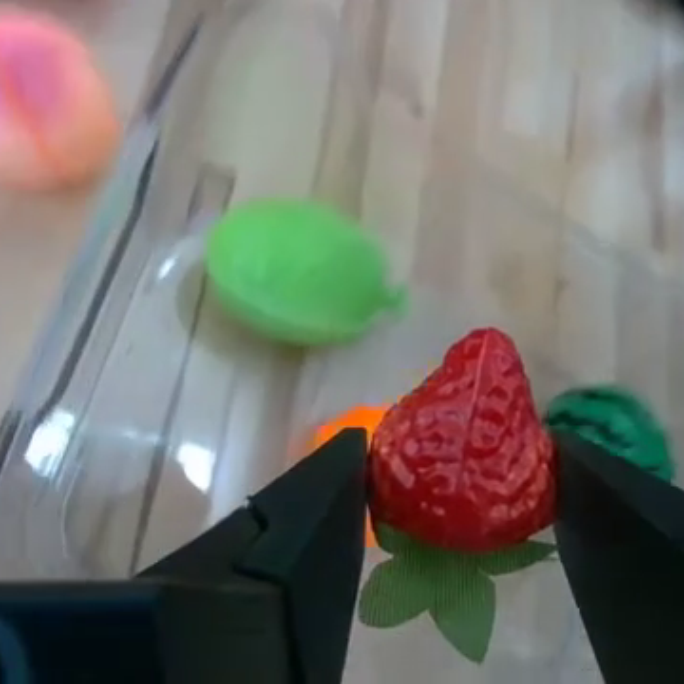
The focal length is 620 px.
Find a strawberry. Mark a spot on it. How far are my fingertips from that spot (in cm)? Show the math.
Where the fingertips would meet: at (459, 455), depth ~ 11.0 cm
Strawberry: at (462, 468), depth ~ 8.9 cm
Ahead = object depth - fingertip depth = 8.9 - 11.0 = -2.1 cm
Right of the fingertips ~ -0.1 cm
Down from the fingertips ~ -0.2 cm
Total distance = sqrt(ahead**2 + right**2 + down**2) = sqrt((-2.1)**2 + (-0.1)**2 + (-0.2)**2) = 2.1 cm
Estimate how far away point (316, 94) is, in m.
0.285
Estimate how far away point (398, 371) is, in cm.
27.4
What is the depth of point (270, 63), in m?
0.277
